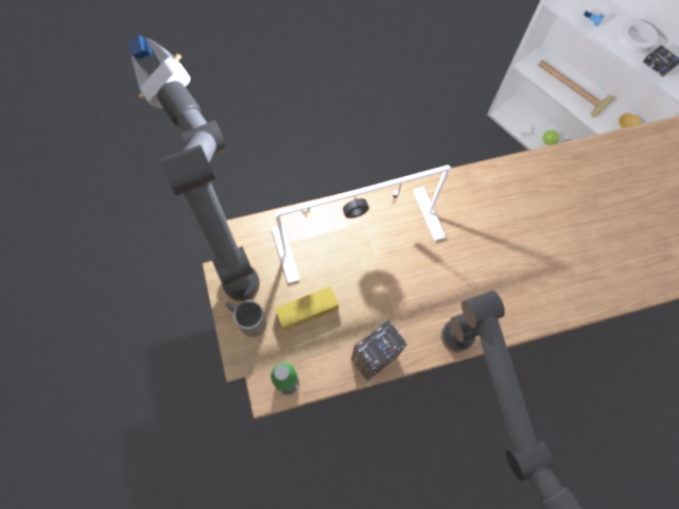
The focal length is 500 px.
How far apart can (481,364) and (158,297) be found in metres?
1.226

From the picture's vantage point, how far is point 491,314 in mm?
992

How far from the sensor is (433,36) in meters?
2.405

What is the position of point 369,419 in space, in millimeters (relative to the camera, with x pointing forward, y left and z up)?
(1737, -105, -575)

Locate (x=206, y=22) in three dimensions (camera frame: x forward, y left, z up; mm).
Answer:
(2404, 642, 1119)

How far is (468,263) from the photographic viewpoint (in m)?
1.310

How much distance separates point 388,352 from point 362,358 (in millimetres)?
60

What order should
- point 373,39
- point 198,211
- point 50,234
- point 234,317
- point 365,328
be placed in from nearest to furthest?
1. point 198,211
2. point 234,317
3. point 365,328
4. point 50,234
5. point 373,39

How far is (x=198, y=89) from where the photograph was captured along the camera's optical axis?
2.253m

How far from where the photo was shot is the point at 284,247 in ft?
4.094

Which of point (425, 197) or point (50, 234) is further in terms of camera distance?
point (50, 234)

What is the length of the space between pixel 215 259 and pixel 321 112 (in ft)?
4.224

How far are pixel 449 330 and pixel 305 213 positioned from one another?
0.448 m

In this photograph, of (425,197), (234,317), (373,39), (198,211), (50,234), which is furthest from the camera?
(373,39)

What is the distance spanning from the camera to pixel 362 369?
1.147m

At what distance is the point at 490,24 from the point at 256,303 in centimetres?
201.1

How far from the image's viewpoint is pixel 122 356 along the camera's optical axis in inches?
70.75

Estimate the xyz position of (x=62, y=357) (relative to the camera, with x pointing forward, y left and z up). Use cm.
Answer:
(179.1, 99.7, -37.2)

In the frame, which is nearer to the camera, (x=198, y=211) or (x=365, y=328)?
(x=198, y=211)

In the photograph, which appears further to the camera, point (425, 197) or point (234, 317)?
point (425, 197)

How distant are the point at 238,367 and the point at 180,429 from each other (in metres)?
0.682

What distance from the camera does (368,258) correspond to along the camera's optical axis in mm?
1309

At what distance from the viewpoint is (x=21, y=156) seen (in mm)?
2100
